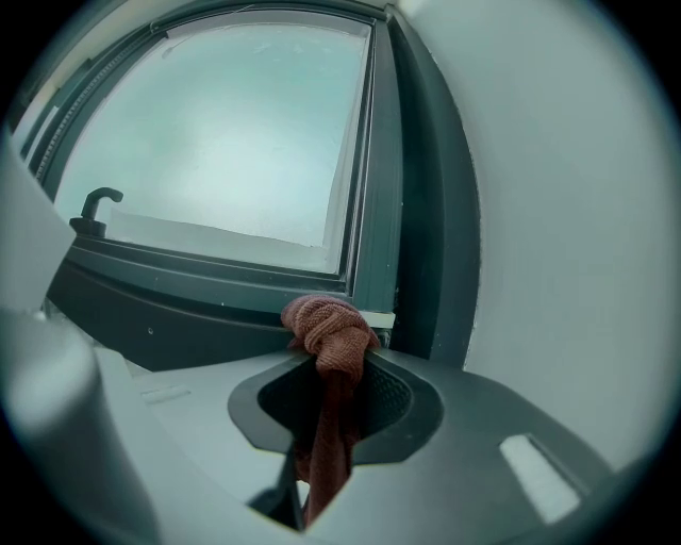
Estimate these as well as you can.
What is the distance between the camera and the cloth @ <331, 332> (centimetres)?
8.5 centimetres
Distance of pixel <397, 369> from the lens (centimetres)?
6.6 centimetres
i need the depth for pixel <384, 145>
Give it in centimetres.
10.8 centimetres
